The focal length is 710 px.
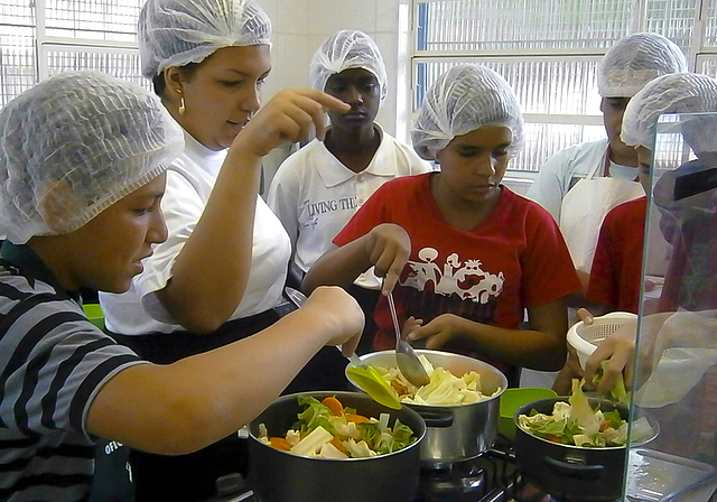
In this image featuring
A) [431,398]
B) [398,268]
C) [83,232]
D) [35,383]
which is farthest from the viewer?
[398,268]

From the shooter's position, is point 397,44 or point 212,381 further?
point 397,44

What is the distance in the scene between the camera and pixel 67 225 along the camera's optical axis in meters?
0.77

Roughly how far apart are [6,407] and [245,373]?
0.73 ft

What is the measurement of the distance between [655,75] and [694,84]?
1.53 feet

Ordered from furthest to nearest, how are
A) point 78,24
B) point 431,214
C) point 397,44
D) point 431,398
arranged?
point 397,44
point 78,24
point 431,214
point 431,398

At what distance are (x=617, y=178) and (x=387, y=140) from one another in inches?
25.3

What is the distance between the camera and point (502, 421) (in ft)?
3.28

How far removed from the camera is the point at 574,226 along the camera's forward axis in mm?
1741

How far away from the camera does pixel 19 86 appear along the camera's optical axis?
83.3 inches

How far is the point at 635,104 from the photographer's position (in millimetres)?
1345

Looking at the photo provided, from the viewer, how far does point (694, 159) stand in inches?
26.6

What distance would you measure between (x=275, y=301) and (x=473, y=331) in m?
0.34

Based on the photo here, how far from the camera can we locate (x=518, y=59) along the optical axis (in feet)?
8.98

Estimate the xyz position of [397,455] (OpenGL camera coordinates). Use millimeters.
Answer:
(40, -212, -732)

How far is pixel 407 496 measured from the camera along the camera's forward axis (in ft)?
2.49

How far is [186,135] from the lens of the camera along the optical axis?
1.13 metres

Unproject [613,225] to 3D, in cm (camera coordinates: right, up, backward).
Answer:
(49, 5, -137)

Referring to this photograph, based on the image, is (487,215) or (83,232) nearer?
(83,232)

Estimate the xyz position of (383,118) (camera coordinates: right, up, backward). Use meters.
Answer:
(0.10, 0.55, -2.94)

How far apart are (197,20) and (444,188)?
0.56 meters

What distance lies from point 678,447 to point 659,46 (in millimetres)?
1303

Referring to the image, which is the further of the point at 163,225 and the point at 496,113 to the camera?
the point at 496,113
